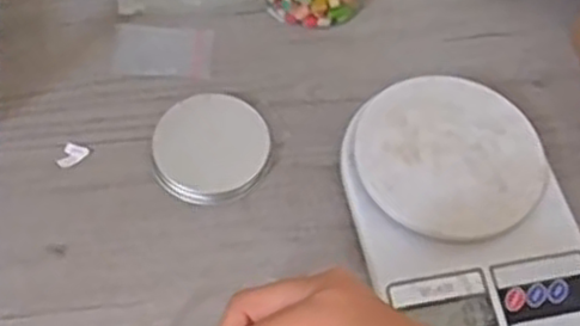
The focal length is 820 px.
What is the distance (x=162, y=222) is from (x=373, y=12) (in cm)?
27.5

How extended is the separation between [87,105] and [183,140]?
89 millimetres

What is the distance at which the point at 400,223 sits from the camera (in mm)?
571

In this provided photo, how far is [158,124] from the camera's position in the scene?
0.623m

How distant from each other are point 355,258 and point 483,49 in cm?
22.7

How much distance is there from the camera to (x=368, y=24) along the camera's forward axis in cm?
71.4

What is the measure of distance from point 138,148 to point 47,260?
0.358 ft

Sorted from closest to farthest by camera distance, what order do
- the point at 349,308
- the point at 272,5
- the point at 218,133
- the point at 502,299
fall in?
the point at 349,308
the point at 502,299
the point at 218,133
the point at 272,5

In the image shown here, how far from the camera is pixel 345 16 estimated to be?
27.75 inches

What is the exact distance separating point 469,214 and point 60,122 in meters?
0.315

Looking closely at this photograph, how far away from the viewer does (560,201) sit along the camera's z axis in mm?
592

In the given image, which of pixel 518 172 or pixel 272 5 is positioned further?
pixel 272 5

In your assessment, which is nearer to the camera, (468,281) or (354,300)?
(354,300)

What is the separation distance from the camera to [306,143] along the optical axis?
0.633 metres

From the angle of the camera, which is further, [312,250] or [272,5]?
[272,5]

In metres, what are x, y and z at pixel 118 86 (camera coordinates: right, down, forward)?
(-0.137, -0.061, 0.652)

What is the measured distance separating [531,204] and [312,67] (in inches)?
8.32

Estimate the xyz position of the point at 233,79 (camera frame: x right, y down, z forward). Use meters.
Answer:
(-0.046, -0.069, 0.668)

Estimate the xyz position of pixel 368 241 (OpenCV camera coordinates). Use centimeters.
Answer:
(5.4, 5.4, 57.1)

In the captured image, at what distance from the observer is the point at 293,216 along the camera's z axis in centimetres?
60.4

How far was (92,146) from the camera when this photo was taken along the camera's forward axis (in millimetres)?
621

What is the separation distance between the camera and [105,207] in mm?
597

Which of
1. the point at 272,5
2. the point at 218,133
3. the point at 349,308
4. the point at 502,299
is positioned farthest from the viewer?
the point at 272,5
